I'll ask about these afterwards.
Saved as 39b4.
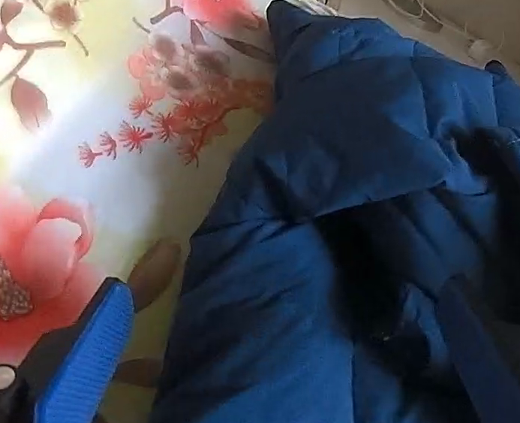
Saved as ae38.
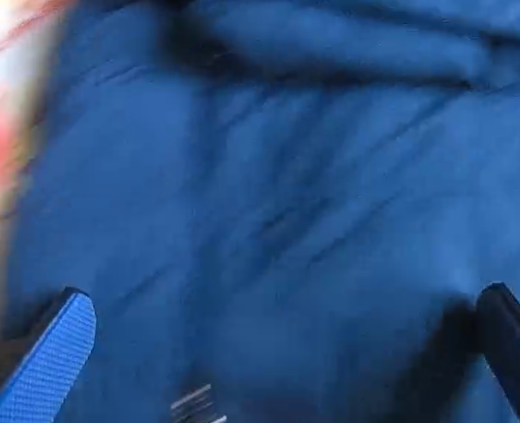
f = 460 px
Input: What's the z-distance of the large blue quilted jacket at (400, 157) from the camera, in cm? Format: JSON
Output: {"estimate_cm": 13.1}
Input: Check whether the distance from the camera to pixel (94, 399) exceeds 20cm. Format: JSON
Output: {"estimate": false}
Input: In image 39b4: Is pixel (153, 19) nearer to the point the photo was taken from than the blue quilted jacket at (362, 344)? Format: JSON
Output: {"estimate": false}
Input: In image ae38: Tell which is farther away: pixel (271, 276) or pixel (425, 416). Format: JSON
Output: {"estimate": "pixel (271, 276)"}
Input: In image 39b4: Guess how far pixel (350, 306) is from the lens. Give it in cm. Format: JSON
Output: {"estimate_cm": 14.4}
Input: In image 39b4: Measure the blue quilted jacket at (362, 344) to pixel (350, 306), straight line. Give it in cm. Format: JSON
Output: {"estimate_cm": 1.3}
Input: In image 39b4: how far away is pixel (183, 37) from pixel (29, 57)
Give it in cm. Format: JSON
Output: {"estimate_cm": 9.2}
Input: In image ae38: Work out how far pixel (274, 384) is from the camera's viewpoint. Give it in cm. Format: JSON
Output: {"estimate_cm": 10.5}
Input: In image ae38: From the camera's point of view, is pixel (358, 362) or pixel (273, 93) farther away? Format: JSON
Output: {"estimate": "pixel (273, 93)"}
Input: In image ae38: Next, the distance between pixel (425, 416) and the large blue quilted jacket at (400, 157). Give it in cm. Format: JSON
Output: {"estimate_cm": 7.3}
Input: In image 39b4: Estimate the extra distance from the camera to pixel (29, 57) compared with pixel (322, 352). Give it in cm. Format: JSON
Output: {"estimate_cm": 2.5}
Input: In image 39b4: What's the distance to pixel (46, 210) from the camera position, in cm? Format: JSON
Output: {"estimate_cm": 14.4}
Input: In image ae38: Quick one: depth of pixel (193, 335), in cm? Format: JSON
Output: {"estimate_cm": 11.3}
